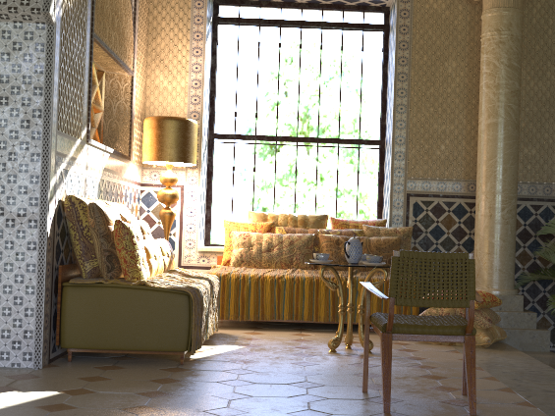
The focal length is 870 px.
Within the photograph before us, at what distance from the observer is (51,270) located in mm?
8202

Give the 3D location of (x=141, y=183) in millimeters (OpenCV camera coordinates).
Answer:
(-1983, -351, 12922)

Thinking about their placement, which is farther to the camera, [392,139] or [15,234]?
[392,139]

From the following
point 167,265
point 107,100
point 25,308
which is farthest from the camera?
point 107,100

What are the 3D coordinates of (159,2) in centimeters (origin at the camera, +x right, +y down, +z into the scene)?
(-173, -303, 1300)

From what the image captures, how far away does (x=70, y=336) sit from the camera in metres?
8.26

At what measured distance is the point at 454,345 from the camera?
34.1 ft

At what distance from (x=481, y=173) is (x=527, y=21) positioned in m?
2.61

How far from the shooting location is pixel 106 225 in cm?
852

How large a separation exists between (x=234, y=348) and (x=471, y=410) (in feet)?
12.3

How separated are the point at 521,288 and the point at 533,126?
245 cm

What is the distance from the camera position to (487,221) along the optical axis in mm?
11966

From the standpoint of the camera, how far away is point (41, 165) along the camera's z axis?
7.91 metres

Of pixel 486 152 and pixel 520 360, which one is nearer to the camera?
pixel 520 360

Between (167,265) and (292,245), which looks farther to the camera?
(292,245)

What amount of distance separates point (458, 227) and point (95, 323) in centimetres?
641

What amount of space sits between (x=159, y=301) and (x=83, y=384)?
1.27 m

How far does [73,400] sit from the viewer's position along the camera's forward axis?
21.4ft

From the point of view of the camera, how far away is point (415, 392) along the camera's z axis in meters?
7.19

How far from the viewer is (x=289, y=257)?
12057mm

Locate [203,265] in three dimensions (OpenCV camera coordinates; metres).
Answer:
(-1.08, 0.85, 12.88)

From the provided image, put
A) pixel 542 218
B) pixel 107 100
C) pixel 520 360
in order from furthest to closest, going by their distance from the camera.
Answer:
pixel 542 218, pixel 107 100, pixel 520 360

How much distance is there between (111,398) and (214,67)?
8.16 meters
